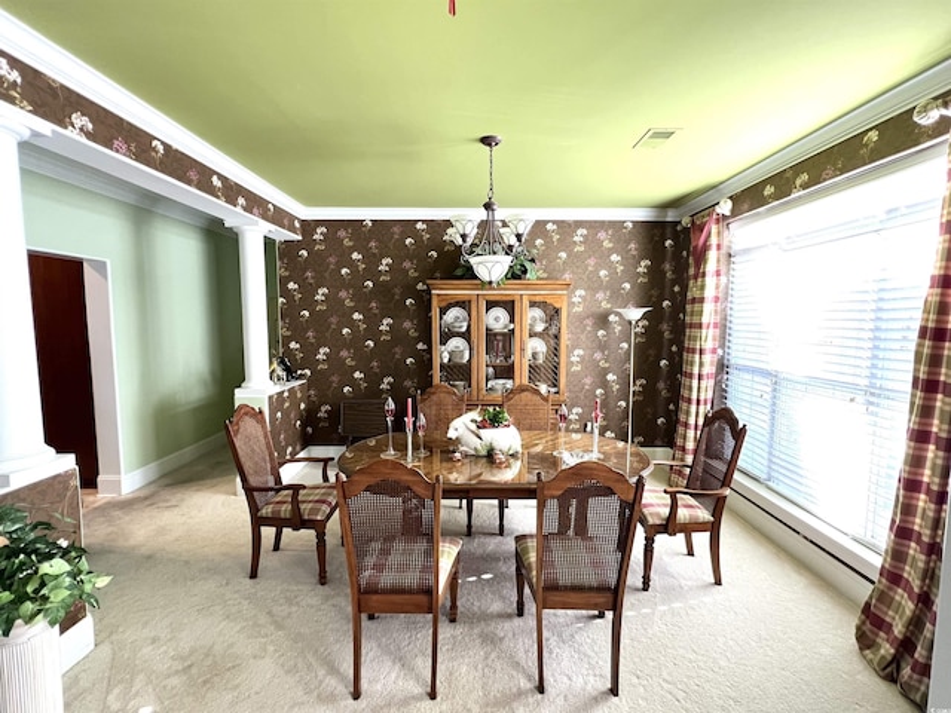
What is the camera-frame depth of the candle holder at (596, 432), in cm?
255.9
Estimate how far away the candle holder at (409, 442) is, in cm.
249.0
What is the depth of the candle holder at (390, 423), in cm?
265.9
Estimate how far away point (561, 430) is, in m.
2.709
